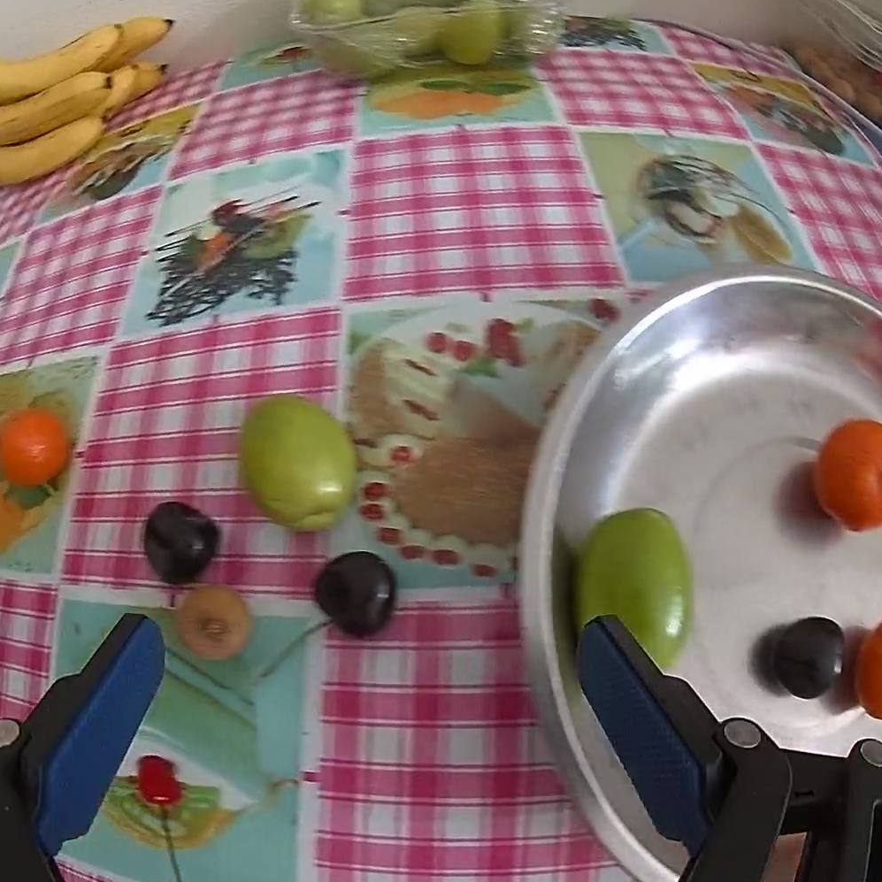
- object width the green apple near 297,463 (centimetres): 4
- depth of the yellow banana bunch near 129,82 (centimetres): 33
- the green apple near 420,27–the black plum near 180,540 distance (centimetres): 33
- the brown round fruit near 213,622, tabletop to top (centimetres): 2
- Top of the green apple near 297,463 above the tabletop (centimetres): 3
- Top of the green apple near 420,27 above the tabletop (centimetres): 5
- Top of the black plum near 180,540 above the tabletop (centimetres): 2
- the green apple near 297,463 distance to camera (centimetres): 17
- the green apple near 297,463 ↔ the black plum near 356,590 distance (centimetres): 4
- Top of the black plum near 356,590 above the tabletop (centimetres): 2
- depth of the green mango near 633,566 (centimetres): 13
